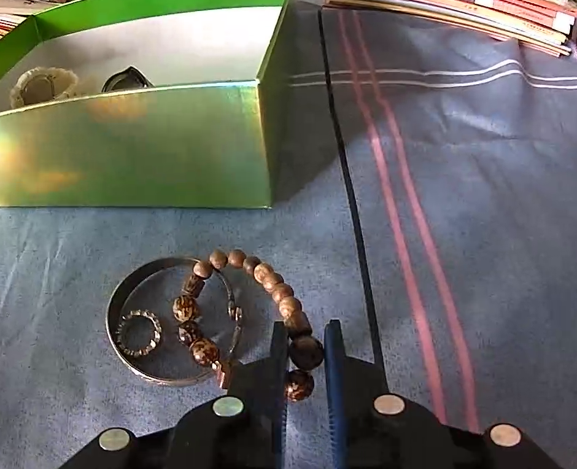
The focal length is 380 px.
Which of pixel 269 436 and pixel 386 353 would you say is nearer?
pixel 269 436

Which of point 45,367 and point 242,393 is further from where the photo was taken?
point 45,367

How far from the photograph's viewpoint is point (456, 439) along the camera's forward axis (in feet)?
0.23

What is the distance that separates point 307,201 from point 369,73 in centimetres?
14.2

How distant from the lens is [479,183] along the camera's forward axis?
19.9cm

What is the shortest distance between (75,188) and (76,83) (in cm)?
13.8

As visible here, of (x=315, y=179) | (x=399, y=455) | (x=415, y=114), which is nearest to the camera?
(x=399, y=455)

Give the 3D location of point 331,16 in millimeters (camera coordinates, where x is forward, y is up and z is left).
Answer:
(331, 217, -40)

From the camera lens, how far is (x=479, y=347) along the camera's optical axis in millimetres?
141

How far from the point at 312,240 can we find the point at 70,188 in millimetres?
137

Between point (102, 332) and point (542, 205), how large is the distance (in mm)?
246

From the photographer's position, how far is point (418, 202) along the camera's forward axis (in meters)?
0.19

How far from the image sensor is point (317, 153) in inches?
8.54

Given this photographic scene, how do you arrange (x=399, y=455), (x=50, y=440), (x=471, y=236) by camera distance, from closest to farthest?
(x=399, y=455)
(x=50, y=440)
(x=471, y=236)

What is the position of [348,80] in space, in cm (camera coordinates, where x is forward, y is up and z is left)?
(26.6, 11.7, -4.5)

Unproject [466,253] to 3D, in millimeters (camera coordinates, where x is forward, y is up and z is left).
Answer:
(171, -9, -87)

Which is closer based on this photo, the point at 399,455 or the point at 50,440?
the point at 399,455

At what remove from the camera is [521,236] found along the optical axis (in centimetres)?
17.5

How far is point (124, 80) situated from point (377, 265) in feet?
0.69

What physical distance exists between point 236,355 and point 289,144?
12.9 cm

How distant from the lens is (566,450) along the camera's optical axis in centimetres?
10.7

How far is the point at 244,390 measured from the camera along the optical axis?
0.09m

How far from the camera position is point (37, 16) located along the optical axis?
0.902ft
